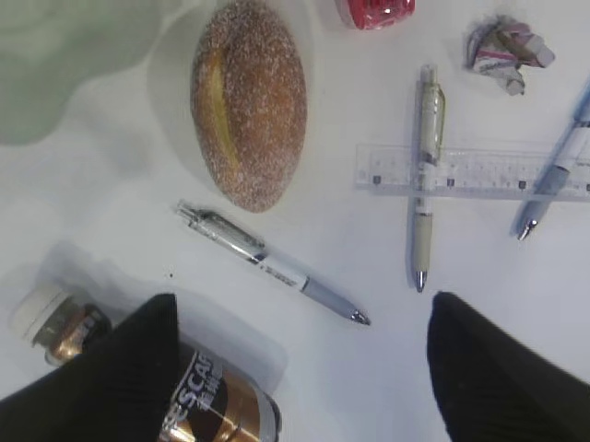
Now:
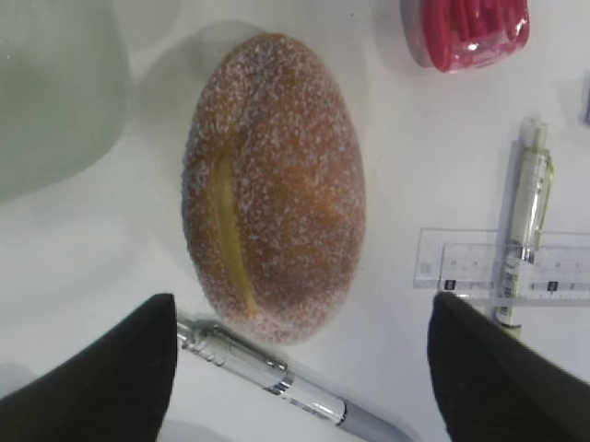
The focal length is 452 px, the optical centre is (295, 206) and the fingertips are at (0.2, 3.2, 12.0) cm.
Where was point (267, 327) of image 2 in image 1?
[246, 188]
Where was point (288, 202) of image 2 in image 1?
[255, 85]
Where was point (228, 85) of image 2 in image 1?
[219, 23]
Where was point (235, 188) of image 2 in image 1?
[223, 81]
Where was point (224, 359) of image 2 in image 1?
[218, 234]
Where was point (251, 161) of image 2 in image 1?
[232, 62]
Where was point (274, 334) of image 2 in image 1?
[251, 196]
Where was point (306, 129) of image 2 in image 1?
[265, 43]
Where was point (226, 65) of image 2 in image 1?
[218, 13]
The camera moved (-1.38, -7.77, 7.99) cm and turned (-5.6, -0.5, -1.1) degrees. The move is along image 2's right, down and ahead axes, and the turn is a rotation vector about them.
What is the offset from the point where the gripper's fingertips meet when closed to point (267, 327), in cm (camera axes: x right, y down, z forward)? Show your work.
Same point in image 1: (246, 188)
Lens distortion: small
Corrected for the turn = (246, 188) rotated by (5.6, 0.5, 1.1) degrees = (250, 143)
Shift in y = 143 - 327 = -184 px
Pixels from centre = 143 - 206 = -63 px
Depth = (focal length * move down - pixels from centre * move ahead) / shift = (452 * (-7.77) - (-63) * 7.99) / (-184) = (-3512.04 - (-503.37)) / (-184) = -3008.67 / (-184) = 16.4 cm
Right of the camera = (x - centre x) * depth / focal length = (267 - 295) * 16.4 / 452 = -1.0 cm
Down from the camera = (y - centre y) * depth / focal length = (327 - 206) * 16.4 / 452 = 4.4 cm
From the fingertips = (right, down, depth) - fingertips = (-1.0, 4.4, 16.4) - (0.2, 3.2, 12.0) = (-1.2, 1.2, 4.4) cm
Between the fingers? no
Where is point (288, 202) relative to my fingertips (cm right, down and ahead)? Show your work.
Same point in image 1: (255, 85)
Lens distortion: small
Corrected for the turn = (255, 85) rotated by (5.6, 0.5, 1.1) degrees = (261, 36)
Shift in y = 36 - 202 = -166 px
Pixels from centre = 36 - 206 = -170 px
Depth = (focal length * move down - pixels from centre * move ahead) / shift = (452 * (-7.77) - (-170) * 7.99) / (-166) = (-3512.04 - (-1358.3)) / (-166) = -2153.74 / (-166) = 13.0 cm
Right of the camera = (x - centre x) * depth / focal length = (288 - 295) * 13.0 / 452 = -0.2 cm
Down from the camera = (y - centre y) * depth / focal length = (202 - 206) * 13.0 / 452 = -0.1 cm
From the fingertips = (right, down, depth) - fingertips = (-0.2, -0.1, 13.0) - (0.2, 3.2, 12.0) = (-0.4, -3.3, 1.0) cm
Between the fingers? no
